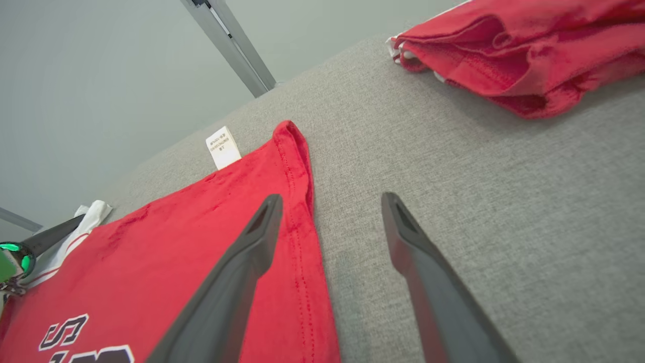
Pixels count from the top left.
From the camera's viewpoint, the closer of the surface at (207, 208) and the metal post @ (227, 45) is the surface at (207, 208).
From the camera's viewpoint, the closer of the surface at (340, 251) and the garment @ (201, 252) is the surface at (340, 251).
From the camera's viewpoint, the closer of the surface at (293, 185) and the surface at (524, 193) is the surface at (524, 193).
A string stretched from the metal post @ (227, 45) to the surface at (293, 185) would measure 55.1 cm.
As far as I can tell, the surface at (556, 25) is 11.3 cm from the camera.
